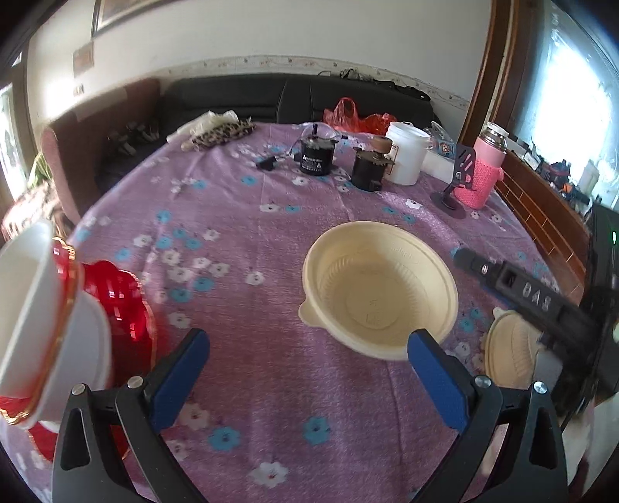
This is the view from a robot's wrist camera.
the red plate @ [120, 310] vs the cream bowl @ [381, 288], which is further away

The cream bowl.

the spot at [424, 273] vs the table @ [248, 217], which is further away

The table @ [248, 217].

the spot at [247, 84] vs the spot at [347, 374], which is further away

The spot at [247, 84].

the spot at [311, 217] vs the spot at [276, 388], which is further away

The spot at [311, 217].

Range to the spot at [108, 311]? No need to be exact.

167 mm.

Along the viewing direction, how far away is the spot at [346, 318]? No need to be exact.

220 mm.

How much distance lies between the table @ [248, 217] and the red plate @ [120, 310], point to point? No need to be exact.

195 mm.

Tell me the distance between the spot at [346, 318] and the cream bowl @ [381, 288]. No need to be exact.

57 mm.

